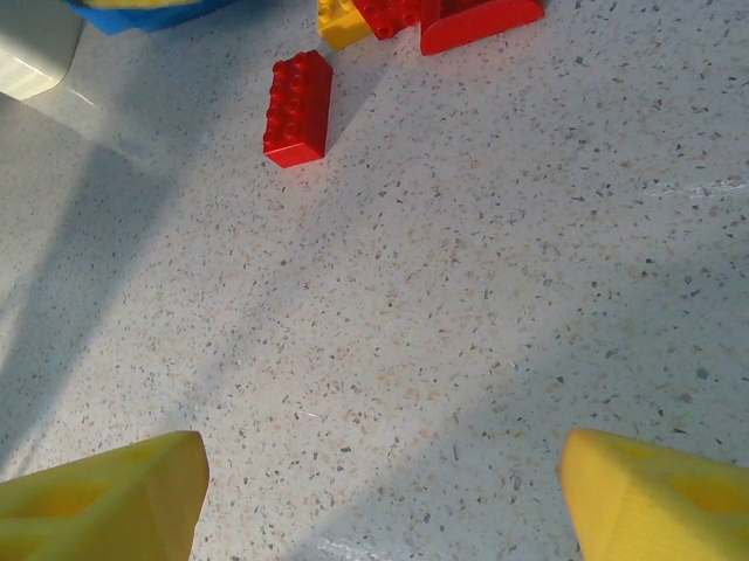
<question>Before I pick it up, is the red lego at (295, 134) wider than 2.3 inches? Answer yes or no.</question>
<answer>no</answer>
<question>So how far away from us is the red lego at (295, 134) in this picture in inches? Round it.</question>
<answer>~10 inches</answer>
